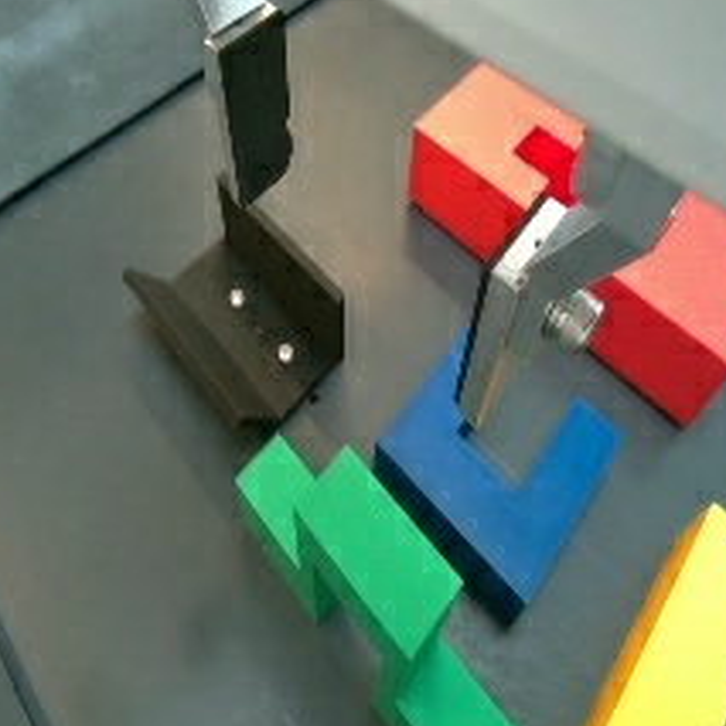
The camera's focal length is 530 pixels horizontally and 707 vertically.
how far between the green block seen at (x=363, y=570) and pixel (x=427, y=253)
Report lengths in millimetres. Approximately 247 millimetres.
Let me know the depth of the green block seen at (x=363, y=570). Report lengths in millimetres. Its depth is about 194 millimetres.
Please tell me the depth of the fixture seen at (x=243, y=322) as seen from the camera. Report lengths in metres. About 0.360 metres.
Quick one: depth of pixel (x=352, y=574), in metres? The depth is 0.194 metres.
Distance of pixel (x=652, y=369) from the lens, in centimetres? I'd estimate 33.8 centimetres.
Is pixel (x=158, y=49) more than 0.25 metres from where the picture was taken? yes
